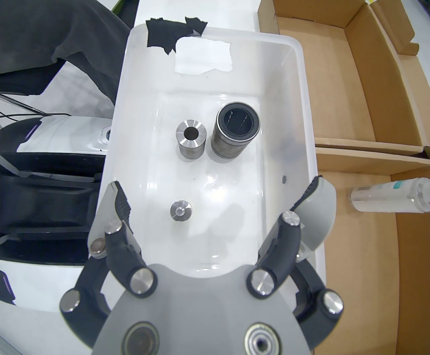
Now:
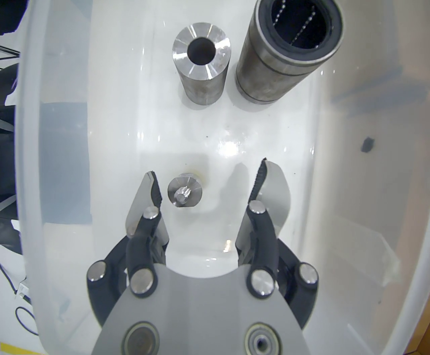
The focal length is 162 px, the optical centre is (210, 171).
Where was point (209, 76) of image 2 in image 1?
[195, 146]
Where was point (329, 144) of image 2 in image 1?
[272, 181]
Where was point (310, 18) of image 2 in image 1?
[245, 119]
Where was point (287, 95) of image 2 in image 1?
[243, 153]
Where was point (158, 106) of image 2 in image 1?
[163, 160]
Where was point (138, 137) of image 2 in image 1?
[148, 180]
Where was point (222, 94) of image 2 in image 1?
[203, 153]
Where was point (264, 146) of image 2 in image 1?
[232, 184]
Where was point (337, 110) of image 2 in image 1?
[273, 161]
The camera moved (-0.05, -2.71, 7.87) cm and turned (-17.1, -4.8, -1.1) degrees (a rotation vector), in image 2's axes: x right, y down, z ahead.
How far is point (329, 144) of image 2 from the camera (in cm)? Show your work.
Match in image 1: (272, 181)
Lens distortion: too large to triangulate
Depth by eye ≈ 14.8 cm
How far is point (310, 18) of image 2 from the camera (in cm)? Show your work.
Match in image 1: (245, 119)
Lens distortion: too large to triangulate
Depth by eye ≈ 8.8 cm
